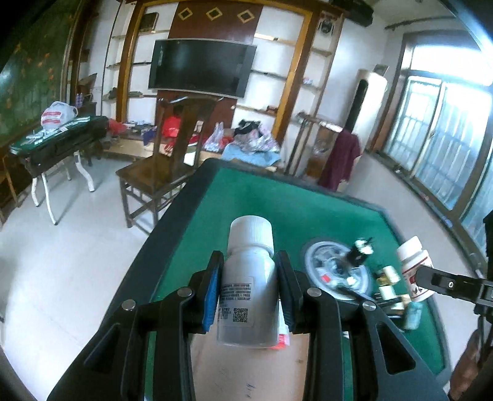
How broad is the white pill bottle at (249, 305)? ~2.9 centimetres.
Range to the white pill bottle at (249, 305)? ~8.0 centimetres.
